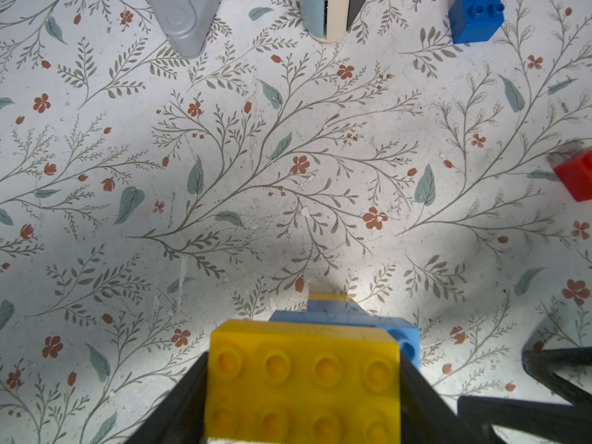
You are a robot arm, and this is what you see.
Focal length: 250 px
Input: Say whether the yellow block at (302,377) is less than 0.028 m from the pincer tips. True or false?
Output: True
